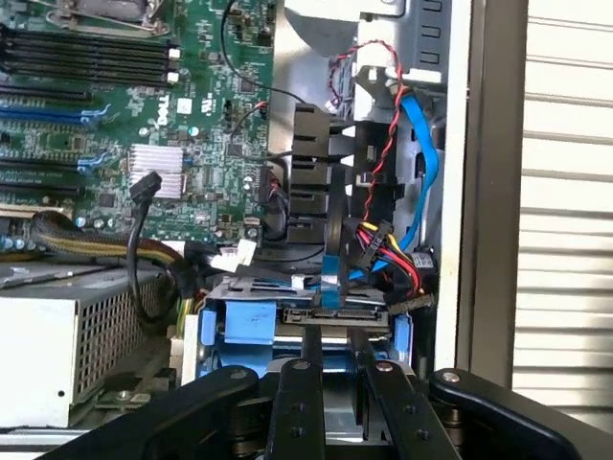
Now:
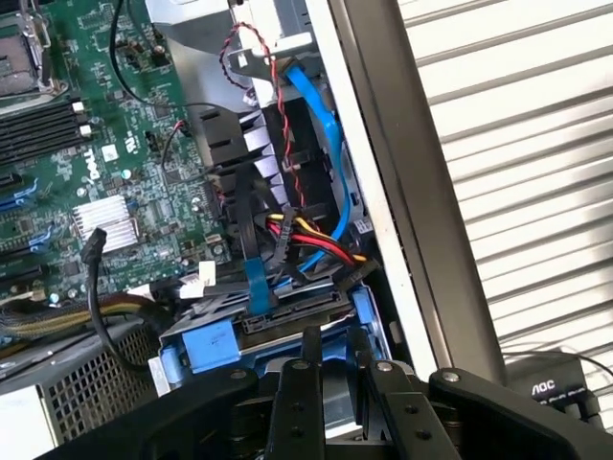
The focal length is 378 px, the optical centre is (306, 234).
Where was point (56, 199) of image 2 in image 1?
[116, 130]
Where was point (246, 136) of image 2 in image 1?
[330, 140]
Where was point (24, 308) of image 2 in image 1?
[60, 221]
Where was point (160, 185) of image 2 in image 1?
[220, 153]
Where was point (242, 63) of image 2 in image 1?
[372, 77]
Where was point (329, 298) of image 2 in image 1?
[370, 315]
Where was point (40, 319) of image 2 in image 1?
[77, 239]
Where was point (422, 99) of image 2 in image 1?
[519, 168]
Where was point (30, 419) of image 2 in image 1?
[57, 331]
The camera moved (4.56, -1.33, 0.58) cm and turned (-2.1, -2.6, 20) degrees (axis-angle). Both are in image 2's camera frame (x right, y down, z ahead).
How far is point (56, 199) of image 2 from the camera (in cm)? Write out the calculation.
In image 1: (116, 130)
Lens distortion: small
Corrected for the turn = (116, 130) rotated by (2.1, 2.6, -20) degrees = (110, 185)
Parallax in x = 110 − 56 = 54 px
Pixels from centre = 110 − 306 = -196 px
Depth = (focal length × move right − pixels from centre × move ahead) / parallax = (378 × 4.56 − (-196) × 0.58) / 54 = (1723.68 − (-113.68)) / 54 = 1837.36 / 54 = 34.0 cm
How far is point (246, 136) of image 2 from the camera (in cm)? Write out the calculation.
In image 1: (330, 140)
Lens distortion: small
Corrected for the turn = (330, 140) rotated by (2.1, 2.6, -20) degrees = (311, 120)
Parallax in x = 311 − 246 = 65 px
Pixels from centre = 311 − 306 = 5 px
Depth = (focal length × move right − pixels from centre × move ahead) / parallax = (378 × 4.56 − 5 × 0.58) / 65 = (1723.68 − 2.9) / 65 = 1720.78 / 65 = 26.5 cm
